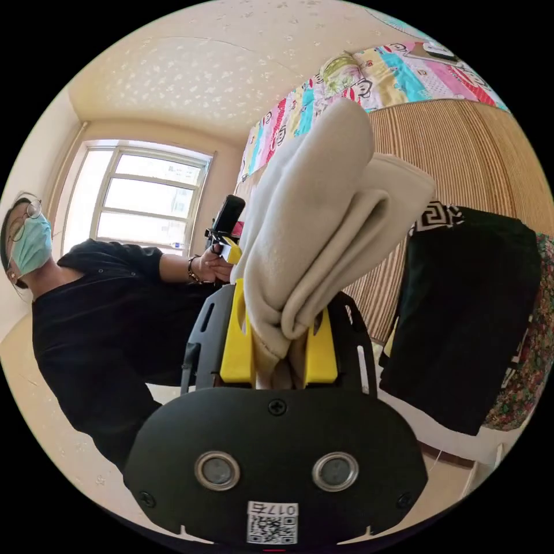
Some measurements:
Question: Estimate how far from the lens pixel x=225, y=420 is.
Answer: 0.04 m

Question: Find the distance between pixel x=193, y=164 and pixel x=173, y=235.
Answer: 1.31 m

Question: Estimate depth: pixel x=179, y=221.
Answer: 2.35 m

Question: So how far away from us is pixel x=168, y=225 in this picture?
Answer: 2.28 m

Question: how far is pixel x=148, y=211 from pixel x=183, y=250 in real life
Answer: 0.92 m

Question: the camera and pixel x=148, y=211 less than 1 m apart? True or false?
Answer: false

